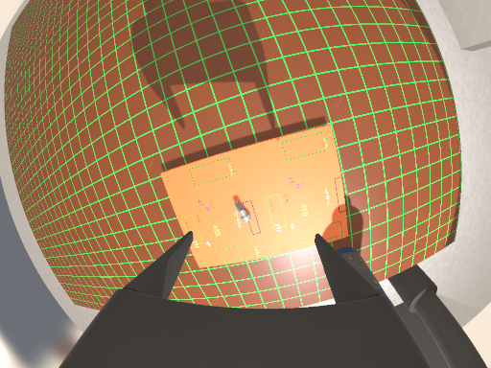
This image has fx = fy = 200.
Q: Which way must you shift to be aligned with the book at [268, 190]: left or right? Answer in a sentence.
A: In this image, the book at [268, 190] sits on the gripper's right.
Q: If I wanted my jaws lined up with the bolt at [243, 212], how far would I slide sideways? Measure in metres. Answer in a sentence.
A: Taken left-right from the claw, the bolt at [243, 212] is located 0.015 m to the left.
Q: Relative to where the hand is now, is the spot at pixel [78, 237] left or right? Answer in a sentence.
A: To grasp the spot at pixel [78, 237], the jaws have to slide left.
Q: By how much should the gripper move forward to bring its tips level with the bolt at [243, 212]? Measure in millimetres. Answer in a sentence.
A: Counting only the direction the gripper points, the bolt at [243, 212] is ahead of the jaw tips by 96 mm.
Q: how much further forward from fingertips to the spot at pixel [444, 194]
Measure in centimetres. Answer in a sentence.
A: The along-axis distance from the fingertips to the spot at pixel [444, 194] works out to 10.5 cm.
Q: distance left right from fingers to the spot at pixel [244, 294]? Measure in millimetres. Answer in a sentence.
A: I need to move sideways to line up with the spot at pixel [244, 294], and the move is 16 mm to the left.
